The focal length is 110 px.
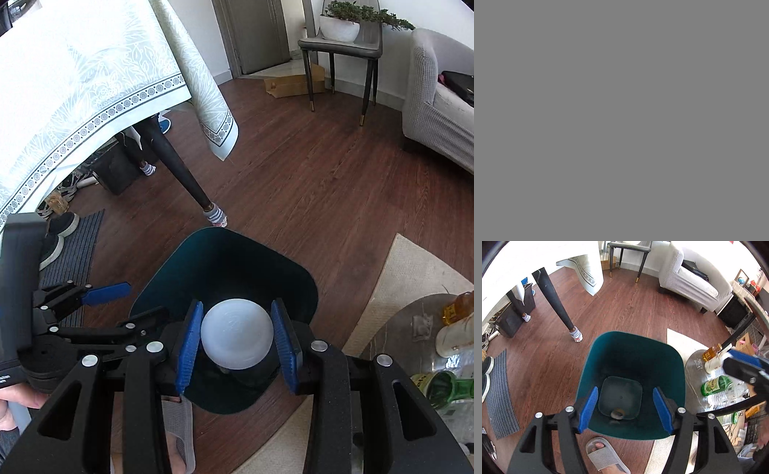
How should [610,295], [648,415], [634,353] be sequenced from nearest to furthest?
[634,353] → [648,415] → [610,295]

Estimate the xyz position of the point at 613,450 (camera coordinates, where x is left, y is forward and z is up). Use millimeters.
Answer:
(45, 330, -369)

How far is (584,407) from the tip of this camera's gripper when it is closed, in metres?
0.061

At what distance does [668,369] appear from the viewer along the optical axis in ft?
0.980

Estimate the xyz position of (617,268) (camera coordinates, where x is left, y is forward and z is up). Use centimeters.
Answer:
(10.5, 115.9, 129.6)

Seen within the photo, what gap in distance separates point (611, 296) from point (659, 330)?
46.5 cm

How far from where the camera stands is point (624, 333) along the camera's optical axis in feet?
0.842

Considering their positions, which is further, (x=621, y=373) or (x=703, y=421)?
(x=621, y=373)

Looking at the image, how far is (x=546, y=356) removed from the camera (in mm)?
480

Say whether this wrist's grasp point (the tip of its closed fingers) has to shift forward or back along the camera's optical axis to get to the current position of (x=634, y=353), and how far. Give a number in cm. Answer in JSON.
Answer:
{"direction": "forward", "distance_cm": 19.0}

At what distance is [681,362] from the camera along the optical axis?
0.813ft

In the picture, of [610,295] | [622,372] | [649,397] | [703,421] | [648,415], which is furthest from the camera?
[610,295]

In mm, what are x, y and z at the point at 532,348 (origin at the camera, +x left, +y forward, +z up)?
(549, 482, 68)

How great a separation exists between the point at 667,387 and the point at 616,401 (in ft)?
0.798

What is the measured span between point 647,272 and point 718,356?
1462mm

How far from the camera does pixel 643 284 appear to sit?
0.972m

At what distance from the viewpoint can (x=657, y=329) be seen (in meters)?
0.682

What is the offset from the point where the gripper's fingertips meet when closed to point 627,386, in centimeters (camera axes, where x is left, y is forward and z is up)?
(-1.5, 35.2, -8.5)

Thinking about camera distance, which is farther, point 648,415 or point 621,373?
point 621,373

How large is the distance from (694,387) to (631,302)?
0.720 m

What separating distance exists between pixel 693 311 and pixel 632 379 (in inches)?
40.19

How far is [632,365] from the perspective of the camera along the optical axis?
390mm

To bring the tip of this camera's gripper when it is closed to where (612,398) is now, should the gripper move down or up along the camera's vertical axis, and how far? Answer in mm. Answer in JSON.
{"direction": "down", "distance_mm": 131}

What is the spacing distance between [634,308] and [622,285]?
1.231ft

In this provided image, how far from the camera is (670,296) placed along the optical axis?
37.92 inches

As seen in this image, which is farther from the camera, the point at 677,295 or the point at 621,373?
the point at 677,295

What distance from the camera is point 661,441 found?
38.7 cm
